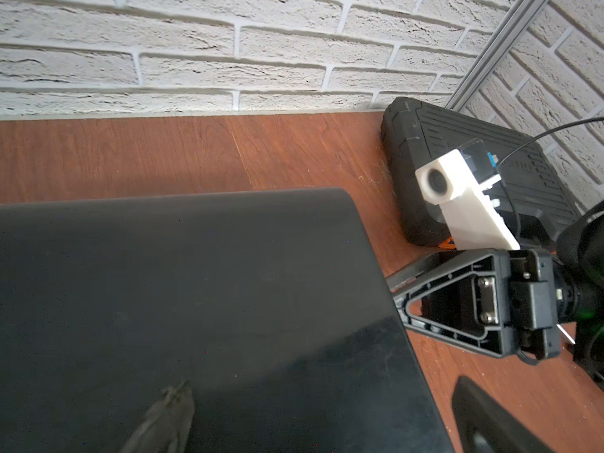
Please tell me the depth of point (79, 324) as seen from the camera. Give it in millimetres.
Close to 110 mm.
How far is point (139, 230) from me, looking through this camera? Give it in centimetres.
The camera is 13.6 cm from point (139, 230).
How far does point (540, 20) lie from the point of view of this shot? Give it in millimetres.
Point (540, 20) sits about 523 mm away.
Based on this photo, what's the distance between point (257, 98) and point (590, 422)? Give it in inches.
Just about 27.2 in.
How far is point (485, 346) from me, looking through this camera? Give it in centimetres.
17.1 cm, roughly.
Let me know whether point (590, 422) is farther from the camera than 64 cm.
no
